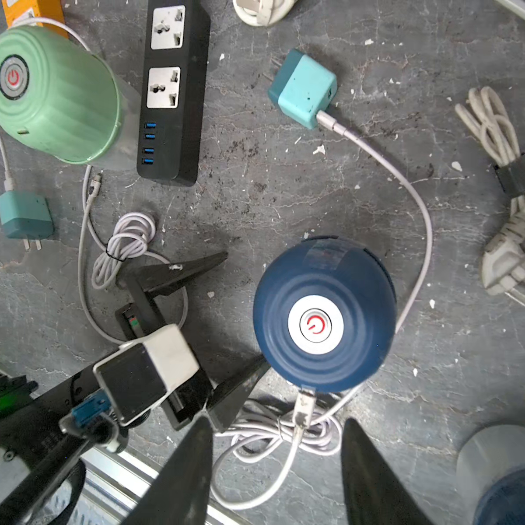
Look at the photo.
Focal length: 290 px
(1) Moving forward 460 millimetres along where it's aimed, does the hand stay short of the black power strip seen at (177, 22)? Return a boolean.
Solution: False
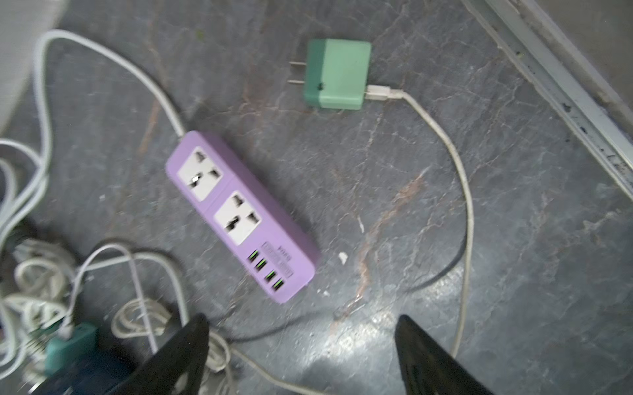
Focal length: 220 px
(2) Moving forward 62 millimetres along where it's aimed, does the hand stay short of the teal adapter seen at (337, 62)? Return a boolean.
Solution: True
